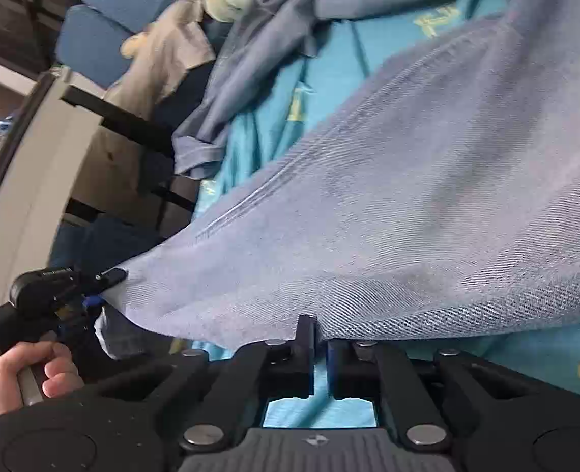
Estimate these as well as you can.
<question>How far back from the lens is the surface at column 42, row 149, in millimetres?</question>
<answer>I'd say 659 millimetres.</answer>
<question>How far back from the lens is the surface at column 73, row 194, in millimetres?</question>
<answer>I'd say 1302 millimetres.</answer>
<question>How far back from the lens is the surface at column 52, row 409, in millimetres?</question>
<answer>I'd say 57 millimetres.</answer>
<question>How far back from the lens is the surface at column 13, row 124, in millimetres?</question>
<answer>I'd say 605 millimetres.</answer>
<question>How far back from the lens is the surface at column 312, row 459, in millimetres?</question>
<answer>I'd say 51 millimetres.</answer>
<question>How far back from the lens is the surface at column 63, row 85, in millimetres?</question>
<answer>I'd say 710 millimetres.</answer>
